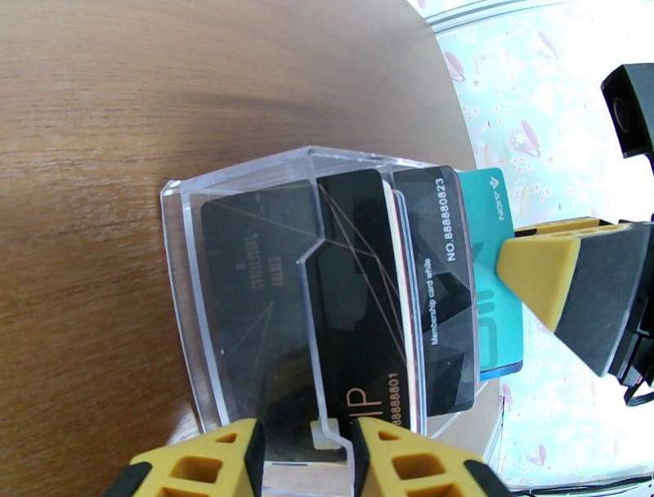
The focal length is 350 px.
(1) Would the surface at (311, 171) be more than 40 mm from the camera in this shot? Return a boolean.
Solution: true
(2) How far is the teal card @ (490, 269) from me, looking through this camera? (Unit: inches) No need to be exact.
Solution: Roughly 5 in.
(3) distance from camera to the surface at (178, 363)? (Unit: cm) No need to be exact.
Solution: The surface at (178, 363) sits about 10 cm away.
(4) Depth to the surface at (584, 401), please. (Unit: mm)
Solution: 443 mm from the camera.
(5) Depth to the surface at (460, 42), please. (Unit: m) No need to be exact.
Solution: The surface at (460, 42) sits about 0.48 m away.
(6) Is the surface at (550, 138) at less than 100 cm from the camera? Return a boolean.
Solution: true
